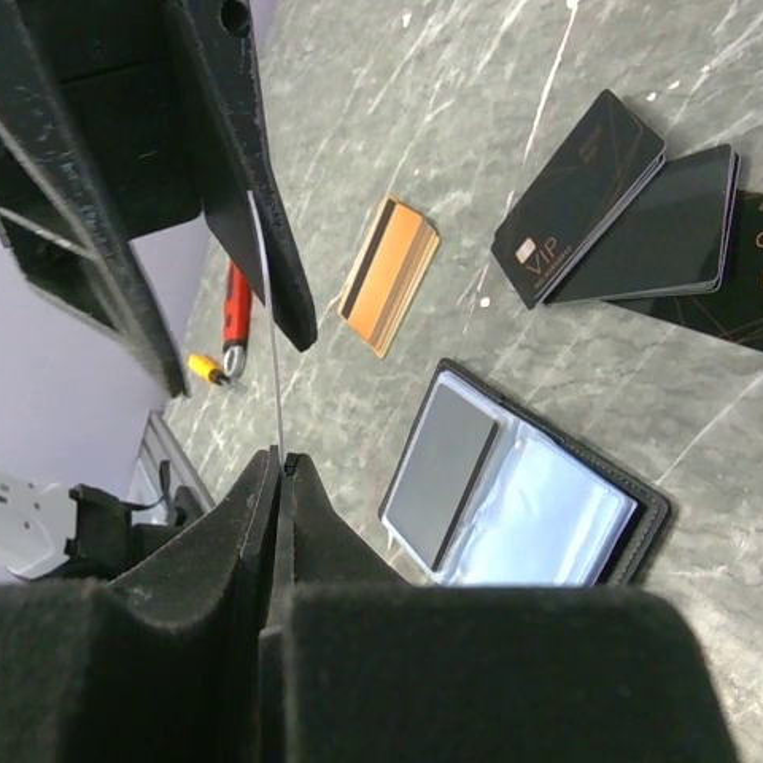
1. Report the longest visible dimension of the black card at (x=603, y=166).
A. 5.7 centimeters
B. 8.8 centimeters
C. 3.7 centimeters
B
2. Where along the depth axis is the black card at (x=603, y=166), counting from the camera?
A. 30.3 centimeters
B. 54.0 centimeters
A
3. If you measured the orange-gold card at (x=398, y=247) with a tape, what would you get along its longest side?
A. 18.6 centimeters
B. 8.6 centimeters
B
4. Estimate the distance that separates the card holder at (x=636, y=541) and the orange-gold card at (x=398, y=247).
A. 50.3 centimeters
B. 24.1 centimeters
C. 11.5 centimeters
B
